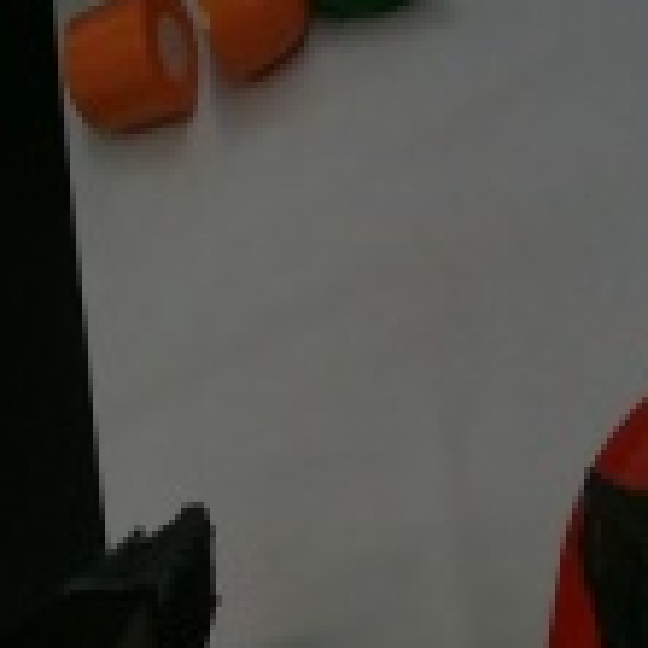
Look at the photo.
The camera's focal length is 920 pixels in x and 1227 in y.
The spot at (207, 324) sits 33.3 centimeters from the camera.
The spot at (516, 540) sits 26.2 centimeters from the camera.
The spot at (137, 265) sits 35.5 centimeters from the camera.
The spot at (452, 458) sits 27.8 centimeters from the camera.
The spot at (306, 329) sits 31.4 centimeters from the camera.
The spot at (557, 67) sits 30.3 centimeters from the camera.
